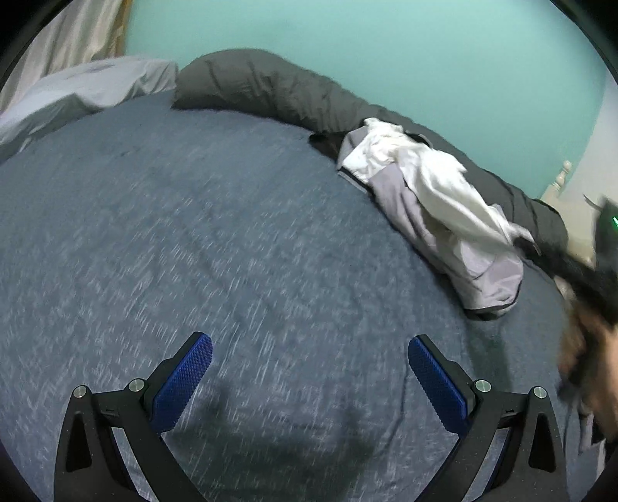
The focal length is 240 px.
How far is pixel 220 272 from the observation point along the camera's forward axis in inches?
9.01

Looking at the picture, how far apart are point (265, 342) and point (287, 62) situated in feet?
2.880

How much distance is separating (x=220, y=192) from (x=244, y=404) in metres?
0.279

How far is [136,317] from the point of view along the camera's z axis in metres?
0.163

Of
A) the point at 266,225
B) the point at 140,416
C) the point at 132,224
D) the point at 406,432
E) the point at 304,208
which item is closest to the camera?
the point at 140,416

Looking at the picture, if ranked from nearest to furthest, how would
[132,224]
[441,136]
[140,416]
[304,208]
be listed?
[140,416] → [132,224] → [304,208] → [441,136]

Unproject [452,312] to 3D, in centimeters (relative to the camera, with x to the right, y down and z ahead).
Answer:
(21.9, 7.6, 31.7)

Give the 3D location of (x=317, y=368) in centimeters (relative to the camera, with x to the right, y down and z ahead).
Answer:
(0.6, 9.4, 19.7)

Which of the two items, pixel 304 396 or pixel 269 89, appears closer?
pixel 304 396

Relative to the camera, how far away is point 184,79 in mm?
479

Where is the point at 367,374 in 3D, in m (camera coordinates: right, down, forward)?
(0.055, 0.108, 0.208)

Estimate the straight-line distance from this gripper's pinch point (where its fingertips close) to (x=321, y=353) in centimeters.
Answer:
9.3

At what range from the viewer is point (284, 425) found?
15.5cm

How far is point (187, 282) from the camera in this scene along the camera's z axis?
20.7 centimetres

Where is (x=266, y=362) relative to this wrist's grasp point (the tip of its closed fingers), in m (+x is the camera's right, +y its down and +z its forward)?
(-0.037, 0.048, 0.056)

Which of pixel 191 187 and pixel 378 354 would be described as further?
pixel 191 187

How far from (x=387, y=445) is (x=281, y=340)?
0.471 feet

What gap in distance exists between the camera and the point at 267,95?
1.836ft

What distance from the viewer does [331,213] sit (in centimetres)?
37.7

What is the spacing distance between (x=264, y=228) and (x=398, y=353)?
0.220 metres

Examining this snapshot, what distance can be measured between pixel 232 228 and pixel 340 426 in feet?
0.800

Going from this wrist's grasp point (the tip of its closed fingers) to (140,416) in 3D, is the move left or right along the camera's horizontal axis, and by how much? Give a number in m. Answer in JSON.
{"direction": "left", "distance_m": 0.050}

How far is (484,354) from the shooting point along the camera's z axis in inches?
10.88

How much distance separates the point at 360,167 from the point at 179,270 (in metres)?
0.428

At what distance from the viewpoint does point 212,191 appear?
0.315 metres

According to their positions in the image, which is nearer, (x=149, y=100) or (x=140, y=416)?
(x=140, y=416)

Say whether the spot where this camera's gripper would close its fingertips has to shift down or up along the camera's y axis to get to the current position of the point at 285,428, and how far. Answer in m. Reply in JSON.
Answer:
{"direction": "down", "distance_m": 0.095}
